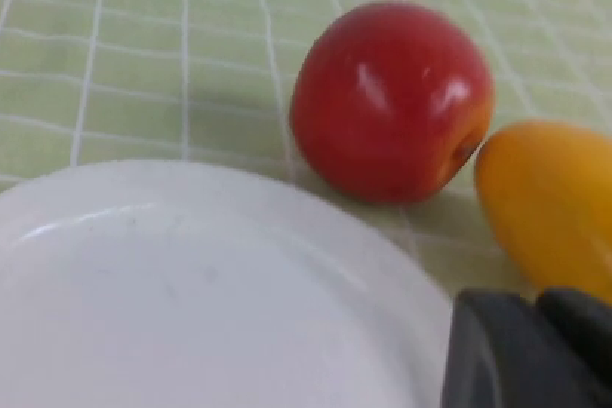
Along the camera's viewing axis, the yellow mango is 13.0 in out.
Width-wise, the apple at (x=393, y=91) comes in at 3.1 in.
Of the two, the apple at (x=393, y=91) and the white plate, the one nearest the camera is the white plate.
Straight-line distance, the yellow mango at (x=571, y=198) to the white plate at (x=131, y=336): 6.6 in.
